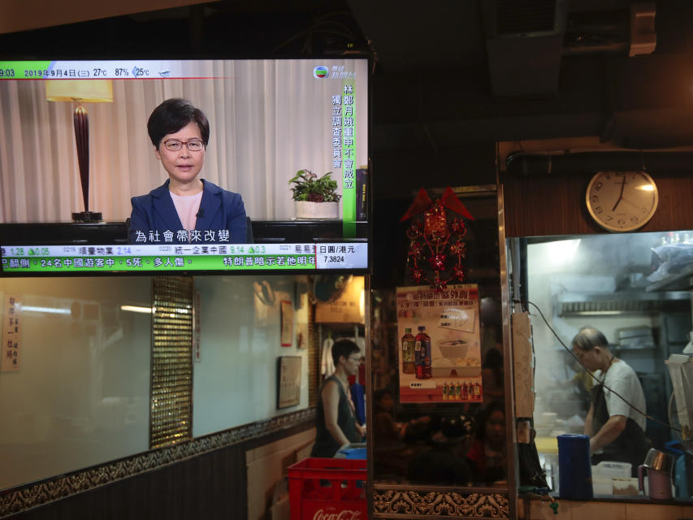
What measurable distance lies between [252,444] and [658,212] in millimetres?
4189

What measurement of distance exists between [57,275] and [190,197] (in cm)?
72

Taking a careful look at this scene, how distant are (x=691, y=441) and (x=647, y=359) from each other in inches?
96.9

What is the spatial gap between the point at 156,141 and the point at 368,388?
1830 mm

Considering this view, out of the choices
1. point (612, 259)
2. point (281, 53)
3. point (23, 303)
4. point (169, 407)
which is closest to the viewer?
point (281, 53)

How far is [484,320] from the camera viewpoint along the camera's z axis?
377 cm

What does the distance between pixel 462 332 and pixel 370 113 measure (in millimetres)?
1436

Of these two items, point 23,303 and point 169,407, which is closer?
point 23,303

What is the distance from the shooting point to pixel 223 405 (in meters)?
5.86

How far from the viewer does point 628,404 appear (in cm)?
490

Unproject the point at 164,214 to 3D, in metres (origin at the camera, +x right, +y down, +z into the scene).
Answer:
(-0.85, -0.21, 3.11)

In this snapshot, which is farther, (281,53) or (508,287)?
(508,287)

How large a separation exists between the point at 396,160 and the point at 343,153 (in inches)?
40.7

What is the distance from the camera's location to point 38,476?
375cm

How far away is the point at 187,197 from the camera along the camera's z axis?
10.2 feet

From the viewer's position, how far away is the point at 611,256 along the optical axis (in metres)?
6.13

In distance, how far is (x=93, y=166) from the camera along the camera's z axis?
318 centimetres

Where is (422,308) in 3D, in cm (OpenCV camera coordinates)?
(44, 28, 389)

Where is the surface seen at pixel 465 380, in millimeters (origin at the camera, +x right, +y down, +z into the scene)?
(675, 681, 3753)

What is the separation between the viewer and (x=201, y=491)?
535 cm

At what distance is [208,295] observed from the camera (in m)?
5.81

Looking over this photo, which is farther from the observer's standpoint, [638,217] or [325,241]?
[638,217]

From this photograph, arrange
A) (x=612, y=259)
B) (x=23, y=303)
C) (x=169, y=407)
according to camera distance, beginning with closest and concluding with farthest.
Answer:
(x=23, y=303) < (x=169, y=407) < (x=612, y=259)
